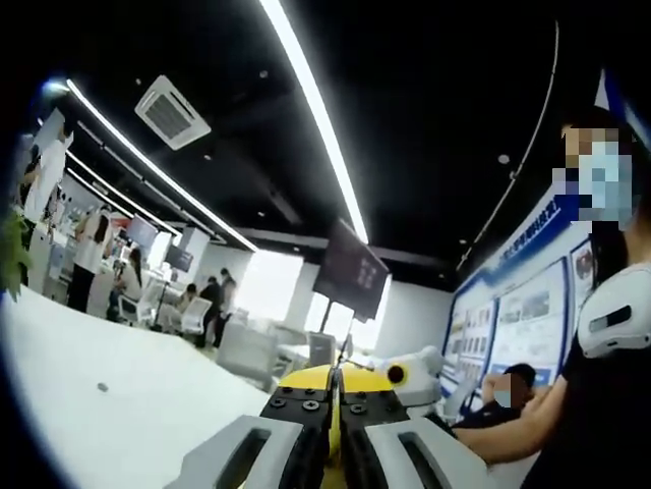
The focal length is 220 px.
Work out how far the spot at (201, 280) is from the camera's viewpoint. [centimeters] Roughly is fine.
555 cm from the camera.
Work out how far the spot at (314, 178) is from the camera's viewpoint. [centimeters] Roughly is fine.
253 cm from the camera.
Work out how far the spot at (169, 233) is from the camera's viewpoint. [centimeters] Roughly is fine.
519 cm from the camera.
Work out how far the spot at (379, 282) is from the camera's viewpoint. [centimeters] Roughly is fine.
130 cm from the camera.
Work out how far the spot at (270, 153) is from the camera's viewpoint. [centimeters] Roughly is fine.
219 cm from the camera.
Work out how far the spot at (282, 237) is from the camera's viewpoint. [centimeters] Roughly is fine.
448 cm from the camera.
